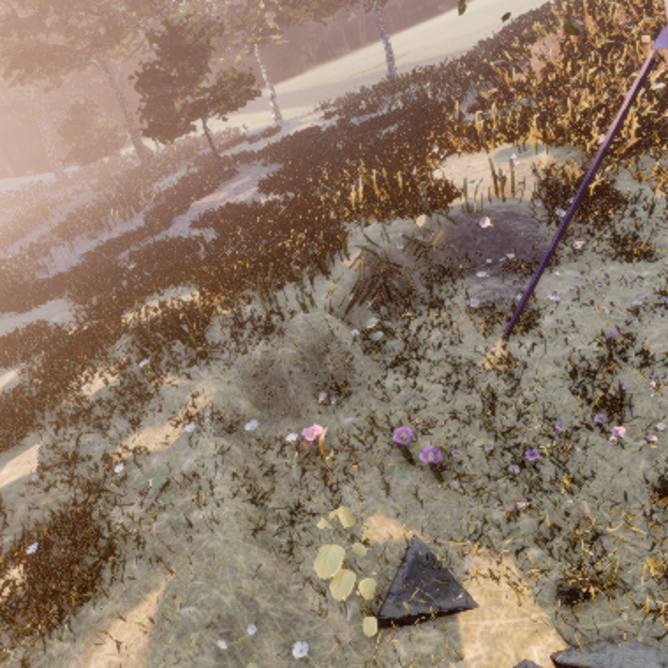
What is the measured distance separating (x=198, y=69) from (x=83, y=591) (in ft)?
85.3

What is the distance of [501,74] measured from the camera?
2444 cm

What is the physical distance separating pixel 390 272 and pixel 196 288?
20.6 feet

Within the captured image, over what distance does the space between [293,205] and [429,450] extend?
14020mm

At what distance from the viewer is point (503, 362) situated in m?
12.2

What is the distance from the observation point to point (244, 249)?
66.5 feet

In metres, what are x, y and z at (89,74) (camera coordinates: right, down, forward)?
(-27.18, -28.77, 56.19)

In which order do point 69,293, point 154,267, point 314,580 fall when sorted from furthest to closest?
point 69,293 → point 154,267 → point 314,580

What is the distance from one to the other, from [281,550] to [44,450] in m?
6.89

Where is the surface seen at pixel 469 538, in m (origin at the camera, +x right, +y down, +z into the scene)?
(1.86, 2.89, 9.08)

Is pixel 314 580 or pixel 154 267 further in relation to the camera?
pixel 154 267

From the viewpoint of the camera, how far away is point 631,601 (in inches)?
309

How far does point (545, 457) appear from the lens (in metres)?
9.60

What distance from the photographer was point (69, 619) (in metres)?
8.38

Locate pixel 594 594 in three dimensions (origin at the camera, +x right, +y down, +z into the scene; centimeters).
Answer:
(308, 311, 802)

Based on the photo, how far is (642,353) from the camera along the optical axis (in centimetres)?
1110

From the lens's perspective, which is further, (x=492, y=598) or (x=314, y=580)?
(x=314, y=580)

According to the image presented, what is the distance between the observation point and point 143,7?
34.4 metres

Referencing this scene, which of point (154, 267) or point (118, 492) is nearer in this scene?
point (118, 492)

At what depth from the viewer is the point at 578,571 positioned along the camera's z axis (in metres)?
8.32

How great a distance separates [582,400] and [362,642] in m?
5.45

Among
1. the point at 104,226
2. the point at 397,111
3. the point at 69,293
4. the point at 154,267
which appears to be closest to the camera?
the point at 154,267

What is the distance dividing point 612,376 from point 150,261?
17527 millimetres
